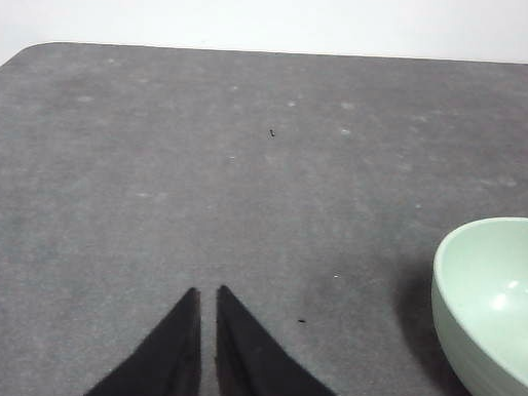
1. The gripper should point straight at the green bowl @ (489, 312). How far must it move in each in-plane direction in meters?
right by 0.163 / down by 0.092
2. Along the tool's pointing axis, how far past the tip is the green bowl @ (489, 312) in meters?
0.126
